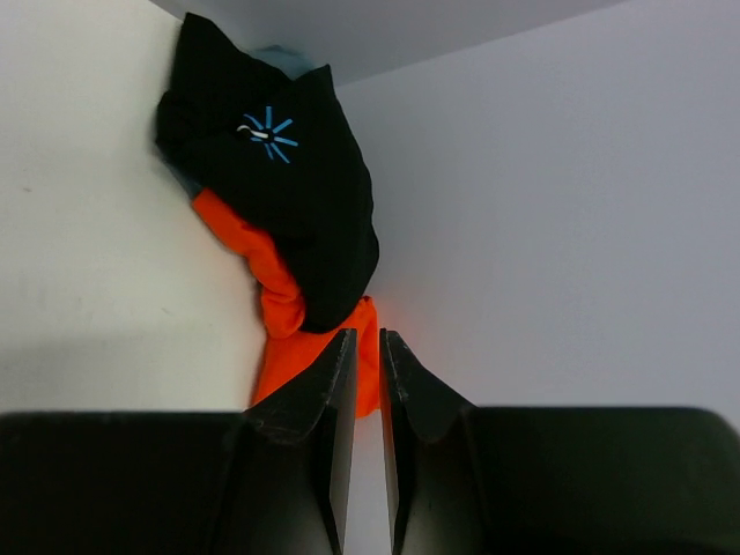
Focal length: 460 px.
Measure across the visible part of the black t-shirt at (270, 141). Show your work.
Physical size ≈ 27.1 cm
Edge pixels: (180, 30), (374, 270)
Size in pixels = sqrt((374 - 180)^2 + (270 - 30)^2) = 309 px
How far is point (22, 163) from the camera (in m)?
0.26
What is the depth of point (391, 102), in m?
0.54
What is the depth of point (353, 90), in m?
0.56
